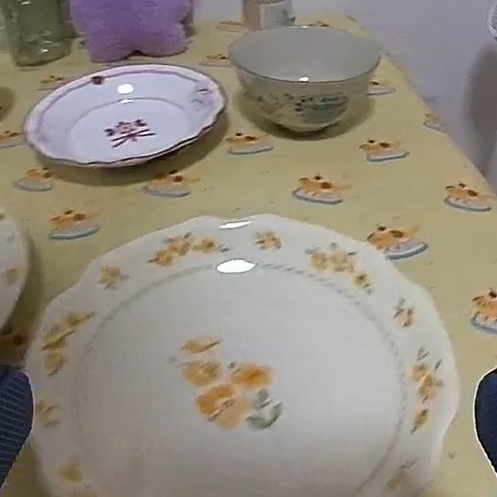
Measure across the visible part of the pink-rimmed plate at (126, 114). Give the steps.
Actual size ≈ 17.6 cm
Opposite edges: (25, 141), (224, 91)
Apparent size = √((224 - 25)² + (141 - 91)²) = 205 px
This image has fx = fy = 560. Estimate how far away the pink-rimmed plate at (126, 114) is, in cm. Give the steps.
Distance from the camera = focal length × actual size / apparent size = 560 × 17.6 / 205 = 48.1 cm
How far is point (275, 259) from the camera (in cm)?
33.4
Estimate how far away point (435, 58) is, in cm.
80.5
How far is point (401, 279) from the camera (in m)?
0.298
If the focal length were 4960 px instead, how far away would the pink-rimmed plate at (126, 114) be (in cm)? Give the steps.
Distance from the camera = focal length × actual size / apparent size = 4960 × 17.6 / 205 = 425.8 cm
